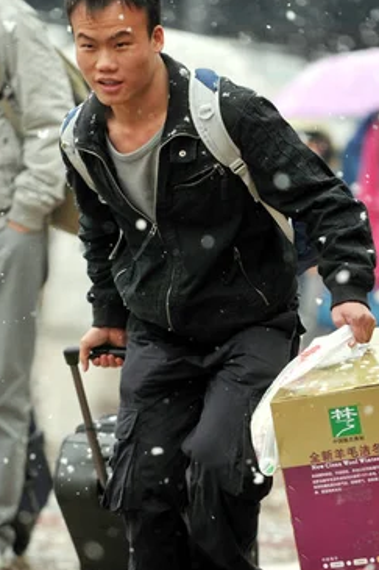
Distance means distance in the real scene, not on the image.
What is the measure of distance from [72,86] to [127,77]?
4.26 meters

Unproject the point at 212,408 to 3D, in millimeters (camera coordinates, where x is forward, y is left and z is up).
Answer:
(10473, -64, -336)

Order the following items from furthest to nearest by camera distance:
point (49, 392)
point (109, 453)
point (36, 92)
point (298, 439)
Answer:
point (49, 392) → point (36, 92) → point (109, 453) → point (298, 439)

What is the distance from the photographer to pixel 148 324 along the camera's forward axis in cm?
1091

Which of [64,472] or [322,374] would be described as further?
[64,472]

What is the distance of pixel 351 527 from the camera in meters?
9.25

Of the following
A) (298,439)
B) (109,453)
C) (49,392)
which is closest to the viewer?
(298,439)

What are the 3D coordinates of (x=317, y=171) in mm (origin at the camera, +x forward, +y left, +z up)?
(10178, -338, 301)

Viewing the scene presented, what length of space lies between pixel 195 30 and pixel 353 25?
7809 millimetres

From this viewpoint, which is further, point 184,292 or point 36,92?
point 36,92

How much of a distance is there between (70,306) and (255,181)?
143 feet

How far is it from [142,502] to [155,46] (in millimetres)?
1261

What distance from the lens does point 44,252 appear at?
14.4 meters

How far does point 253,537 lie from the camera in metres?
10.8

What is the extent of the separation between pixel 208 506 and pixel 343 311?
2.86 ft

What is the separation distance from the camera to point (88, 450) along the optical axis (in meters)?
11.9

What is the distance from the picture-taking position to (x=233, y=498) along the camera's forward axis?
10415 millimetres

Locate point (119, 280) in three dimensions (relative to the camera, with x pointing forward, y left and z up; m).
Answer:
(10.93, 0.20, 0.01)

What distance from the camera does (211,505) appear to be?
1038 centimetres

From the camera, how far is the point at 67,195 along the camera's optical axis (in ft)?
46.9

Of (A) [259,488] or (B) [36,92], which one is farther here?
(B) [36,92]

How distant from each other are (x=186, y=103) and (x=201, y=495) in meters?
1.06

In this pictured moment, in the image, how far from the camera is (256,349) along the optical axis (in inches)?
416
